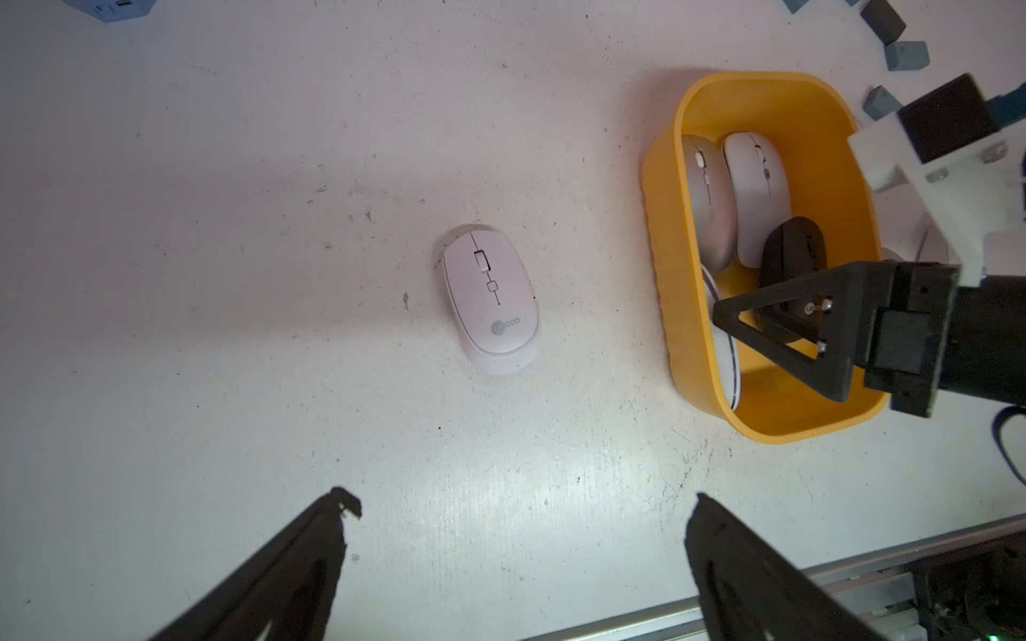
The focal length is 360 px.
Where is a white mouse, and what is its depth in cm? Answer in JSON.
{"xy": [493, 301], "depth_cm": 24.4}
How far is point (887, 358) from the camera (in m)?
0.183
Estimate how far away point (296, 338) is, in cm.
24.4
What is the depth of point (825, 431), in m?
0.253
